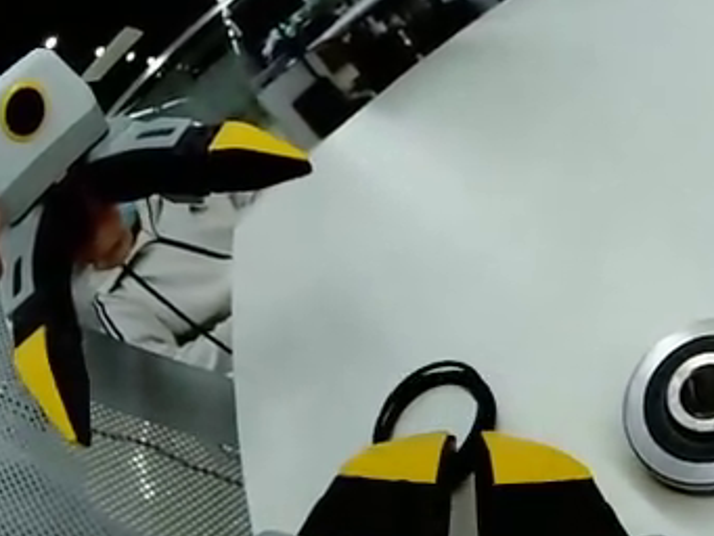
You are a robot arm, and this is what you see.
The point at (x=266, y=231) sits 17 in from the camera.
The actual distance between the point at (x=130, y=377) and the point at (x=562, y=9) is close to 19 in.
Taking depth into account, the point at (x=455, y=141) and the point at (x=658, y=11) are 7 in apart.
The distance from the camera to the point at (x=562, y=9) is 14 in.
